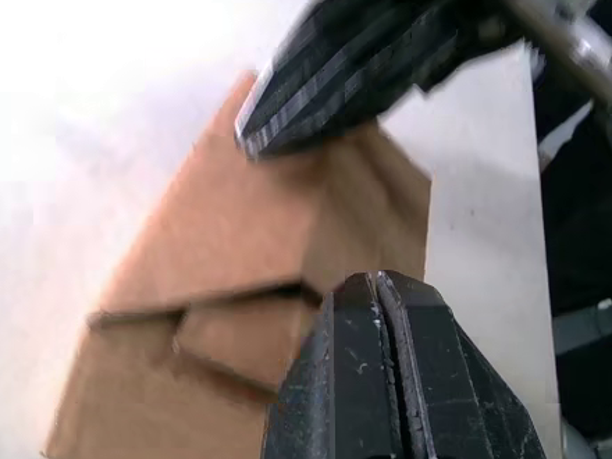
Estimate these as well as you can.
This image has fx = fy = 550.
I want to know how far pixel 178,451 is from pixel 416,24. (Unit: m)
Somewhere around 0.116 m.

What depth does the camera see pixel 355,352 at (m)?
Maybe 0.067 m.

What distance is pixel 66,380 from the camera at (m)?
The depth is 0.134 m.

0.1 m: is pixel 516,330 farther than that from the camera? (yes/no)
yes

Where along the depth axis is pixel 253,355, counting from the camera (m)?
That's 0.111 m.

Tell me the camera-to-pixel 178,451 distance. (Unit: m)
It's about 0.130 m away.

